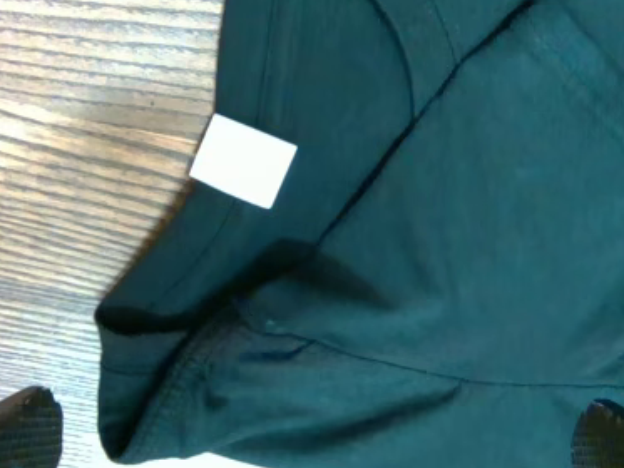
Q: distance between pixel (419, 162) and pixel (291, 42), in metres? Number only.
0.069

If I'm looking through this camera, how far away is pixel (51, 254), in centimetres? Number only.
22.3

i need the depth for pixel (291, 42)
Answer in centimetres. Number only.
20.4

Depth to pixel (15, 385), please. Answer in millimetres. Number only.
239

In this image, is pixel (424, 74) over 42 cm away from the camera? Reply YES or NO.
NO

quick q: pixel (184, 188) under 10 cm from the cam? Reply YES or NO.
NO

